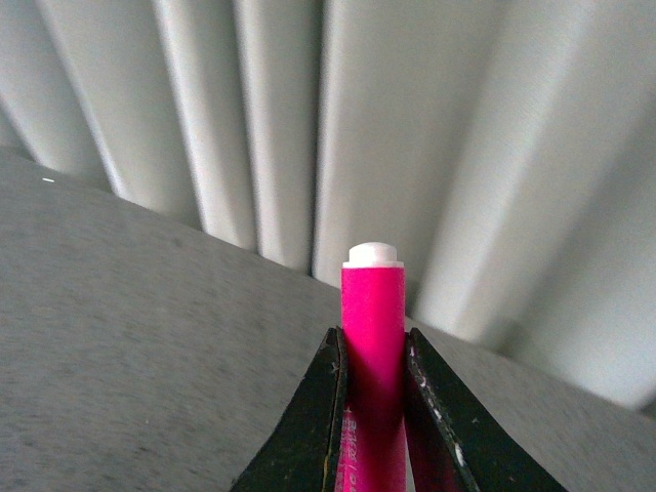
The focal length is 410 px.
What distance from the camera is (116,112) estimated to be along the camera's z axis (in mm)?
376

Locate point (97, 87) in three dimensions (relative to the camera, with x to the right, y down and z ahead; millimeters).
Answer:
(-205, -145, 359)

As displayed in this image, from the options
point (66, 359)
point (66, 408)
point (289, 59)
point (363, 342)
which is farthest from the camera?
point (66, 359)

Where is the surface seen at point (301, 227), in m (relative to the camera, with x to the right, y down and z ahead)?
(-0.024, -0.022, 0.371)

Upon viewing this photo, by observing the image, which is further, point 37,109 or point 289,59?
point 37,109

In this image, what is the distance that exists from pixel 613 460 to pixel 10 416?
421 mm

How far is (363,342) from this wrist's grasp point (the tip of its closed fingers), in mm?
11

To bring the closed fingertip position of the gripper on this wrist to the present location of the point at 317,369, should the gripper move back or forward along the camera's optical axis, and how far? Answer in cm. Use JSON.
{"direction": "back", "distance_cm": 2.0}

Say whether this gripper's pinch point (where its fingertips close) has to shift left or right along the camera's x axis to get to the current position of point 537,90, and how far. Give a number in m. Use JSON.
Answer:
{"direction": "right", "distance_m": 0.097}

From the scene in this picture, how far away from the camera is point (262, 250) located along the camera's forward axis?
41.0 cm

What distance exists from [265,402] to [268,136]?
19.4 cm

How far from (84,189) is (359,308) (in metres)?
0.487

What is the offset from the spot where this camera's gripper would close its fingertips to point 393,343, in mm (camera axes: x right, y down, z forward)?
(6, -2, -11)

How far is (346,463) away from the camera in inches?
3.64

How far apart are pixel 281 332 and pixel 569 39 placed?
276 millimetres

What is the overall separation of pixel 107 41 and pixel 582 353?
1.540 feet

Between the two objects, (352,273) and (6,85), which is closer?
(352,273)

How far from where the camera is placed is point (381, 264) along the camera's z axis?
0.303ft

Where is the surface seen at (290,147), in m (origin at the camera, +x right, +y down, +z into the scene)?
(-0.029, -0.078, 0.306)

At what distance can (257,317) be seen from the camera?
1.168 feet

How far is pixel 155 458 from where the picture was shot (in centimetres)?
26.9

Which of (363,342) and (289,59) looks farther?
(289,59)

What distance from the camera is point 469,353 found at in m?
0.336

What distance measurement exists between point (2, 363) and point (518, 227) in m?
0.397

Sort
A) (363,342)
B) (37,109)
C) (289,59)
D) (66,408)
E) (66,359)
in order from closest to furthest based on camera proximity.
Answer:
(363,342)
(289,59)
(66,408)
(66,359)
(37,109)

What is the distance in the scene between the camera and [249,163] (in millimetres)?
350

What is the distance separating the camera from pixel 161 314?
1.167ft
